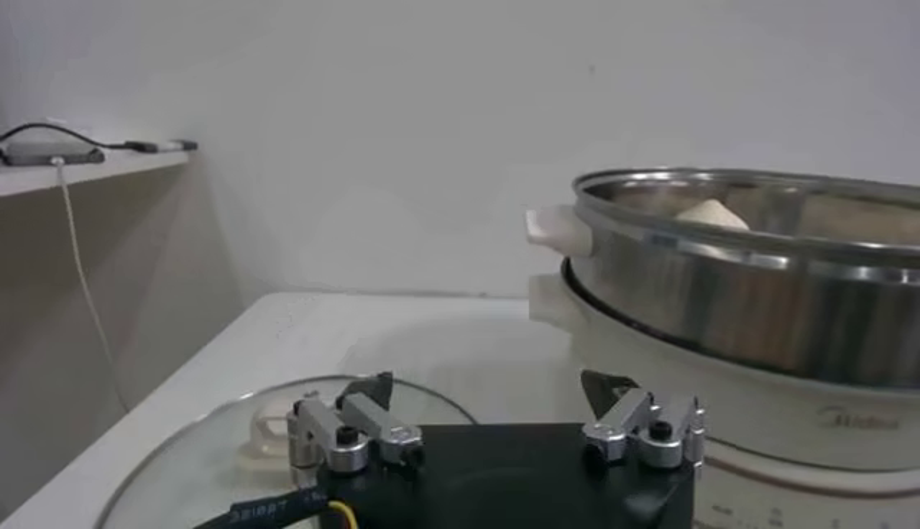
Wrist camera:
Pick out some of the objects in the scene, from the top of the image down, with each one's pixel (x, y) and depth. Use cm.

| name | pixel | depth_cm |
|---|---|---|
| gray power strip | [16, 154] | 47.7 |
| stainless steel steamer pot | [824, 283] | 22.9 |
| white electric cooker | [784, 452] | 26.6 |
| glass pot lid | [237, 452] | 37.2 |

